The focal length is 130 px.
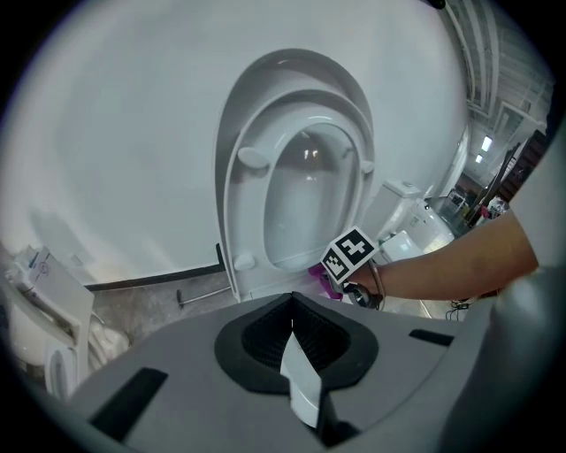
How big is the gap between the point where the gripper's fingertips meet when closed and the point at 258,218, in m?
0.143

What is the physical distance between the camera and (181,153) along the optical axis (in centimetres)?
37.7

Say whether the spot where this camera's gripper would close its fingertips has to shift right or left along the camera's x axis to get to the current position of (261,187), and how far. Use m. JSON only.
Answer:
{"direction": "left", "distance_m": 0.049}

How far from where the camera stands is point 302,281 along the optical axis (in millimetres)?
416

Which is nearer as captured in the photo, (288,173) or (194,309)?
(288,173)

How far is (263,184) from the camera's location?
0.195 meters

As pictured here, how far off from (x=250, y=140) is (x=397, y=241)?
922 mm

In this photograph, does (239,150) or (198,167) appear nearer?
(239,150)

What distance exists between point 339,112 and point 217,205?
0.261 meters

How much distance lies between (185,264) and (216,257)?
0.209 metres

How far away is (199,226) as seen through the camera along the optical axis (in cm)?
59.4

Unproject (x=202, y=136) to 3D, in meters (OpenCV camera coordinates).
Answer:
(-0.303, -0.319, 0.377)

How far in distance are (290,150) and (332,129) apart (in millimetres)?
110

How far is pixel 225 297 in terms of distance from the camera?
2.456 feet

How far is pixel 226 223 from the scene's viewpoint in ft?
0.655

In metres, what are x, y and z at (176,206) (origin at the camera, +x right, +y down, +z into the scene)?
(-0.491, -0.087, 0.486)

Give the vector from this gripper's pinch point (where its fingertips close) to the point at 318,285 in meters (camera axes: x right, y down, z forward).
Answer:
(0.092, 0.141, 0.306)

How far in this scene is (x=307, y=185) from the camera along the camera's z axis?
0.306m

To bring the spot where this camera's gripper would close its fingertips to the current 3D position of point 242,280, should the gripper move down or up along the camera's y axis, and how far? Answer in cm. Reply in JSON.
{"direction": "down", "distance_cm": 7.4}

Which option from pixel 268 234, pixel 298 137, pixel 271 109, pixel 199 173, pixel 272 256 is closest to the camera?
pixel 271 109

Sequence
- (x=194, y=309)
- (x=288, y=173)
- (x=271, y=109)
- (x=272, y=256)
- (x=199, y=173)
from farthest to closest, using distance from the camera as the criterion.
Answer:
(x=194, y=309), (x=199, y=173), (x=272, y=256), (x=288, y=173), (x=271, y=109)

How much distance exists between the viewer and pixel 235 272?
0.886ft

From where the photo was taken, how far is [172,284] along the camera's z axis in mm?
719

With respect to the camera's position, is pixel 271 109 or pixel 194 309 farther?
pixel 194 309

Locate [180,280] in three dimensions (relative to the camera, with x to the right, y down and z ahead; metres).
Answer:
(-0.754, 0.383, 0.755)

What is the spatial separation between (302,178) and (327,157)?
0.080 metres

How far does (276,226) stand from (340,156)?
238mm
